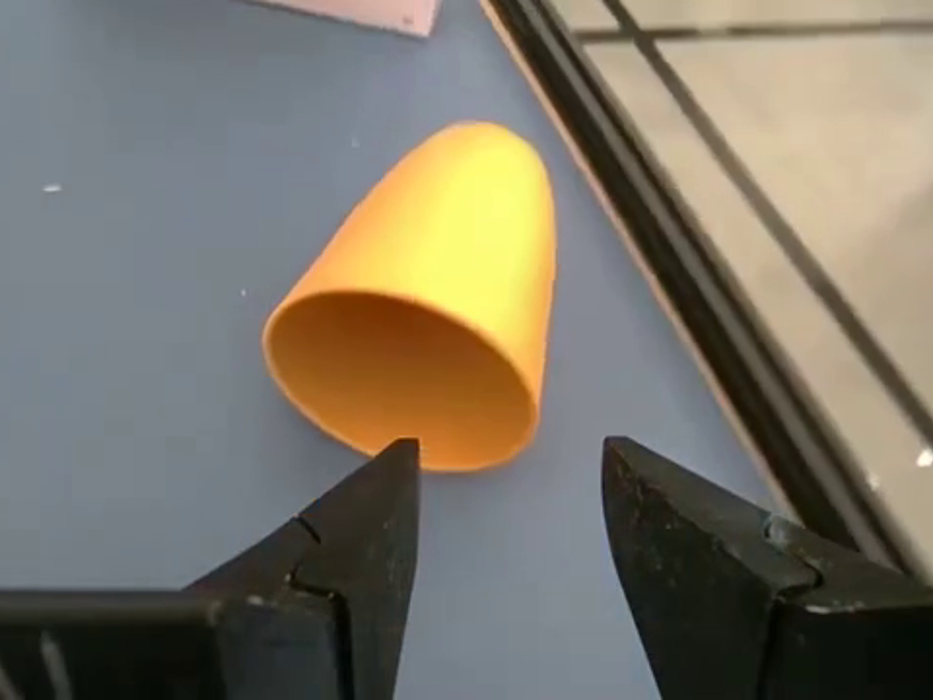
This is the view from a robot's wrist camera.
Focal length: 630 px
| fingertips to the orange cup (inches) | 4.4 |
